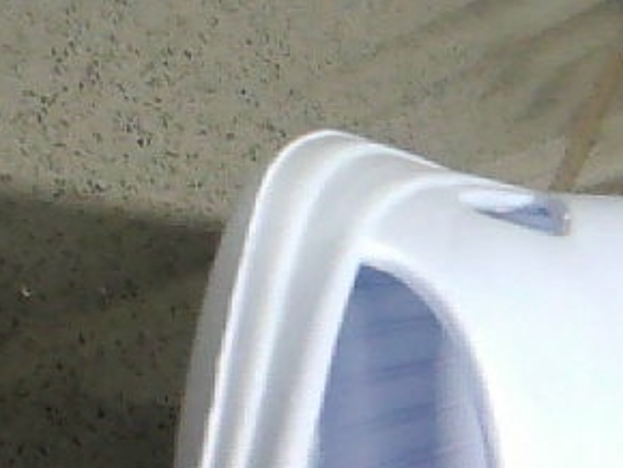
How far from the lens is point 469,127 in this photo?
1.866 ft

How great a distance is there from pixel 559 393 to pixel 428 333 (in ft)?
0.092

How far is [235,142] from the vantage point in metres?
0.366

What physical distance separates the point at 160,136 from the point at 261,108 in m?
0.067

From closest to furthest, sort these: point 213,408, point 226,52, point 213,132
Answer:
point 213,408 < point 213,132 < point 226,52

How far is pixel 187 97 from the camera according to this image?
0.349 meters

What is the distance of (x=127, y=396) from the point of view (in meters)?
0.276

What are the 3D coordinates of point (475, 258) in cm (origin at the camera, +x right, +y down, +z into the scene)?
(2.2, 0.3, 14.7)

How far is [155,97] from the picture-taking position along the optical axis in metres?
0.333

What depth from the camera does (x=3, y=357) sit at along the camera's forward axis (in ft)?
0.799

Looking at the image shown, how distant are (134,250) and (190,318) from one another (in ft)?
0.091

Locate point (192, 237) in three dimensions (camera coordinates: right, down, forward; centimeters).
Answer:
(-3.7, 0.1, 32.5)

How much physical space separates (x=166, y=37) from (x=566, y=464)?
0.237m

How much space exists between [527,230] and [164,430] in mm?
149

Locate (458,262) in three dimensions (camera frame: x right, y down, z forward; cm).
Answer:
(2.0, 0.4, 14.4)

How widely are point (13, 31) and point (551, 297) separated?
18.4cm

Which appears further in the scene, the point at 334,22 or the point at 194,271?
the point at 334,22

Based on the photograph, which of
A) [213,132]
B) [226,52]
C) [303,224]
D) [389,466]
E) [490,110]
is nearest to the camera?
[303,224]

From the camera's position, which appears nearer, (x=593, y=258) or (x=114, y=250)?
(x=593, y=258)

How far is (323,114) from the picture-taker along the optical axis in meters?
0.429

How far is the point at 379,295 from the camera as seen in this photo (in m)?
0.164

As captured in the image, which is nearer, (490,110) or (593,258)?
(593,258)

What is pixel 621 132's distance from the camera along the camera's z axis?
0.852 m
